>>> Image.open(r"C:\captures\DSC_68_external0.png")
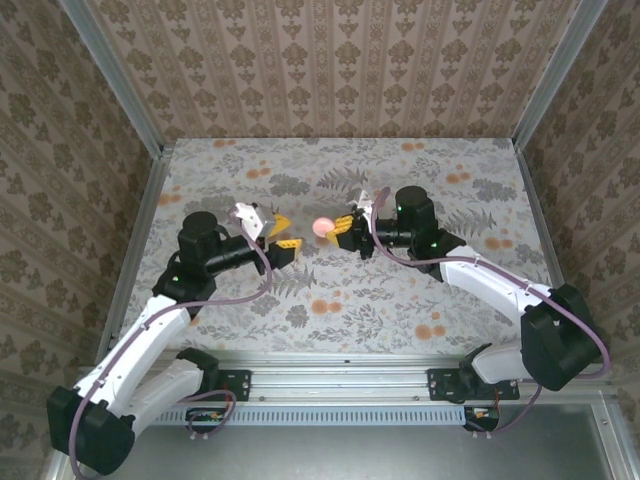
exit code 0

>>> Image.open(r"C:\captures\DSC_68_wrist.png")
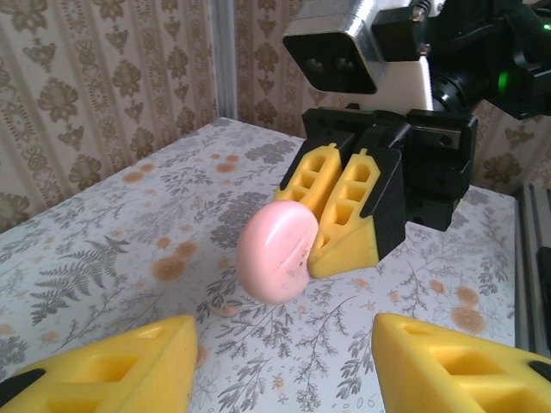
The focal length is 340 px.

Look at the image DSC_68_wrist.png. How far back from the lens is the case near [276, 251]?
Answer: 5.7 inches
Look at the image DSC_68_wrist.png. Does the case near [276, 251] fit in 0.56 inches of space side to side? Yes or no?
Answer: no
